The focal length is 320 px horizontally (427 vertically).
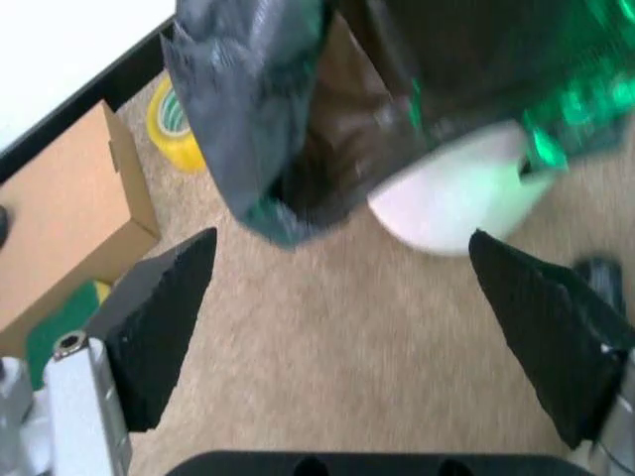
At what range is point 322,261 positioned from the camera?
0.381m

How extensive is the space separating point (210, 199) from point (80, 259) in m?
0.163

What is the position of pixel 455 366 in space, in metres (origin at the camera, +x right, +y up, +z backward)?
(0.141, -0.093, -0.319)

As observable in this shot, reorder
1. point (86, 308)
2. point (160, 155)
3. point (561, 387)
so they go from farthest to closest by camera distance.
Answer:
point (160, 155), point (86, 308), point (561, 387)

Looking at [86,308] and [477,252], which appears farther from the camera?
[86,308]

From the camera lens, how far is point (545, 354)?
87 mm

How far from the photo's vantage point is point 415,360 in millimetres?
329

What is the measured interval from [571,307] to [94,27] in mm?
607

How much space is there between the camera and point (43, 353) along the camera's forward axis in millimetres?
397

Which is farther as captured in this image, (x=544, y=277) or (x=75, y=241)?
(x=75, y=241)

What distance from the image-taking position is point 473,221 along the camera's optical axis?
0.953 feet

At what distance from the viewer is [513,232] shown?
0.340 m

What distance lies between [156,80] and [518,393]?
0.605m

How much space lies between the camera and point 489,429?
29.7 cm

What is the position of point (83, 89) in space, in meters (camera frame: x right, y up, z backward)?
(-0.370, 0.183, -0.515)

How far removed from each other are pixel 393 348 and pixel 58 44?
560 millimetres

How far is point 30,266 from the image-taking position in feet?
1.334

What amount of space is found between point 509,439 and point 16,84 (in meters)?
0.713

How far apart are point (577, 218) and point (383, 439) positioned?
0.263 metres

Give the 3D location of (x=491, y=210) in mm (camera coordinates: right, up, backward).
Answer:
(153, 20, -276)

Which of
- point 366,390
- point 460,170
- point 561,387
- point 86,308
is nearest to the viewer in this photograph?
point 561,387

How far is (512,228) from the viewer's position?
326mm

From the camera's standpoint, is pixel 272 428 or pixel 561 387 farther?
pixel 272 428
